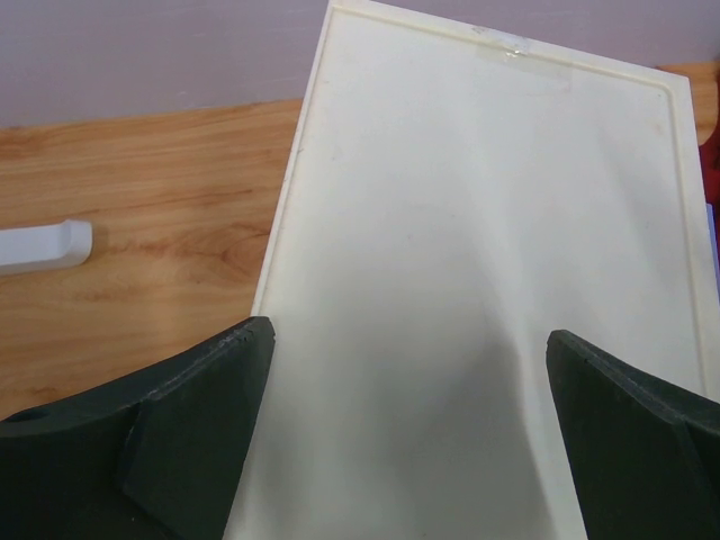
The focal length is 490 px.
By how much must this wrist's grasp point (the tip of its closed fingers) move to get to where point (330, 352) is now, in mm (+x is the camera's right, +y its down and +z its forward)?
(-24, 6, 6)

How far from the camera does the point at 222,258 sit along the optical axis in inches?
16.45

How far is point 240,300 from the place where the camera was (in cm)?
40.6

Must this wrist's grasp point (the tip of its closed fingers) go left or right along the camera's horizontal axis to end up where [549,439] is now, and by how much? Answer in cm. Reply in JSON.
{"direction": "right", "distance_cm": 4.7}

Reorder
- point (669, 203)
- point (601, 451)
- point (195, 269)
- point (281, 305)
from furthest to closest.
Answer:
point (195, 269) > point (669, 203) > point (281, 305) > point (601, 451)

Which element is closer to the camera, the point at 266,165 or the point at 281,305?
the point at 281,305

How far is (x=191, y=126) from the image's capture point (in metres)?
0.461

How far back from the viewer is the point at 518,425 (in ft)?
0.496

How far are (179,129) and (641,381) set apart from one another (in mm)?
452

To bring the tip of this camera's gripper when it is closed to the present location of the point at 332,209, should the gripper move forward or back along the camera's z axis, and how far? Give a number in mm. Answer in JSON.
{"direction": "forward", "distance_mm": 24}

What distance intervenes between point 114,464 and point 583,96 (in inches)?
8.35

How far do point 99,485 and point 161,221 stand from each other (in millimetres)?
383

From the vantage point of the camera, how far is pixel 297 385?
0.491ft

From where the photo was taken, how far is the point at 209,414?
0.109 meters

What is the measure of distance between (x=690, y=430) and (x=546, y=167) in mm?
138

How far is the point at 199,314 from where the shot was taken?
1.310 feet

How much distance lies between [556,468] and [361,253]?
0.311 ft

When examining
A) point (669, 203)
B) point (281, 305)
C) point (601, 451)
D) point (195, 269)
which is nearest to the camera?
point (601, 451)

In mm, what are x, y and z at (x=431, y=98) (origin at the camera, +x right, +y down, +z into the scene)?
(29, -69, 194)

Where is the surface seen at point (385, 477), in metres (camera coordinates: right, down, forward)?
(0.008, 0.062, 0.143)

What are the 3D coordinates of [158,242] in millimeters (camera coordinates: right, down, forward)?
(-165, -23, 418)

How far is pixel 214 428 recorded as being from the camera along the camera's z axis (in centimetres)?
11.2

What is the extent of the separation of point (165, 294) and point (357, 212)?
27.9cm

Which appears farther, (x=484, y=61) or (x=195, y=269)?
(x=195, y=269)

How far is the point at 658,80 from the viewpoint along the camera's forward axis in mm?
208

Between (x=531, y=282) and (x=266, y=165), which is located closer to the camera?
(x=531, y=282)

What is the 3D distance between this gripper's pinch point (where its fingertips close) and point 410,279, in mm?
24
